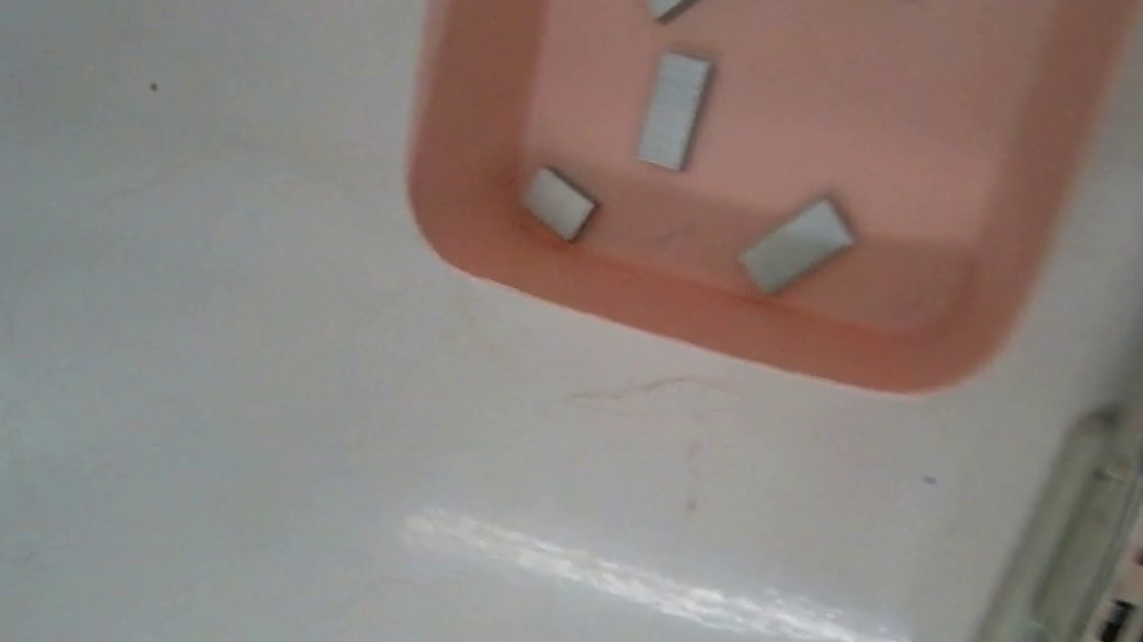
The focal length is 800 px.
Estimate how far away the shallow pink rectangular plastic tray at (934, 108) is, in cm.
16.3
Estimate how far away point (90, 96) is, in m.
0.246
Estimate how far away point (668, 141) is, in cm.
19.2
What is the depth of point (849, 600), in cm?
21.3
